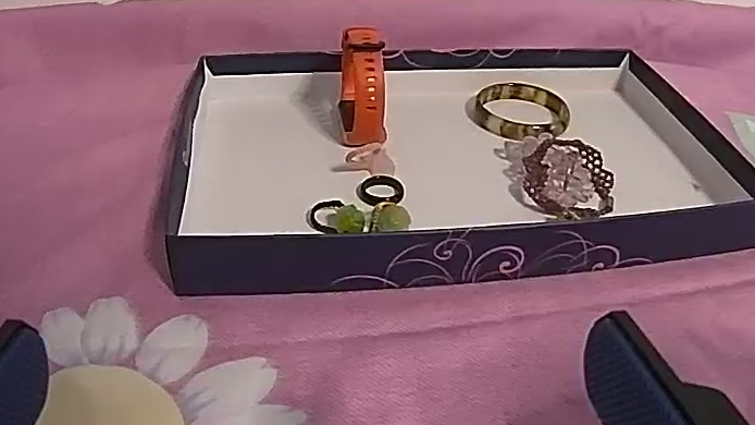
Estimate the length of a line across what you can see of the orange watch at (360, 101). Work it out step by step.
Actual span ~ 6.5 cm
Opposite edges: (359, 26), (362, 145)
Span in pixels = sqrt((362 - 359)**2 + (145 - 26)**2) = 119 px
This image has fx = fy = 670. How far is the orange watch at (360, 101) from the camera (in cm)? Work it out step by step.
Depth = focal length * actual span / span in pixels = 670 * 6.5 / 119 = 36.6 cm
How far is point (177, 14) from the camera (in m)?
0.48
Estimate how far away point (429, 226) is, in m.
0.32
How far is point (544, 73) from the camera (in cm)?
43.7
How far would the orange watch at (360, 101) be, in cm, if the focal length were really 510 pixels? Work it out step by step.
Depth = focal length * actual span / span in pixels = 510 * 6.5 / 119 = 27.9 cm
